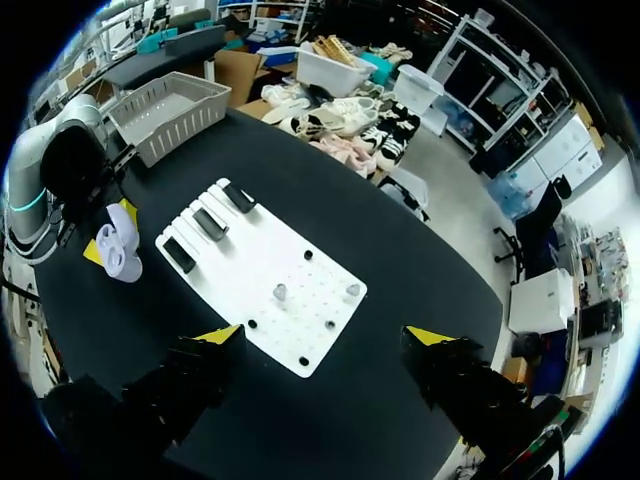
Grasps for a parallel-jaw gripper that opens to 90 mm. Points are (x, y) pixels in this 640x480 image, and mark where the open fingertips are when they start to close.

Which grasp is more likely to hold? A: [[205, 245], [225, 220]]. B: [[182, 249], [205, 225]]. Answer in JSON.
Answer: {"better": "A", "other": "finger_hits_object"}

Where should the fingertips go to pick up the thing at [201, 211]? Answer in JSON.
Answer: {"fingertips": [[202, 241], [222, 219]]}

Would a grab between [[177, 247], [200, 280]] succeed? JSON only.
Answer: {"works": false, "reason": "finger_hits_object"}

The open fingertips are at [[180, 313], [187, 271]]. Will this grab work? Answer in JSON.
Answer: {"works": false, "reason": "finger_hits_object"}

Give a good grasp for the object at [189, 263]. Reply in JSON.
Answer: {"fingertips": [[172, 269], [192, 247]]}

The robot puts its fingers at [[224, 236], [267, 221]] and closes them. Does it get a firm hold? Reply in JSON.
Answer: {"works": false, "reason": "misses"}

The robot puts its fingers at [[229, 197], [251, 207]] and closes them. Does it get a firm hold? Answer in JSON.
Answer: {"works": false, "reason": "too_narrow"}

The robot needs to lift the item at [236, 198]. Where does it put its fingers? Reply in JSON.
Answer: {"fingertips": [[230, 211], [249, 193]]}

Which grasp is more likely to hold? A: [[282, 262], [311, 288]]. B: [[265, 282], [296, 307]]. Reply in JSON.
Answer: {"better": "B", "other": "misses"}

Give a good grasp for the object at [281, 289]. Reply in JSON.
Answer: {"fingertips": [[268, 286], [293, 301]]}

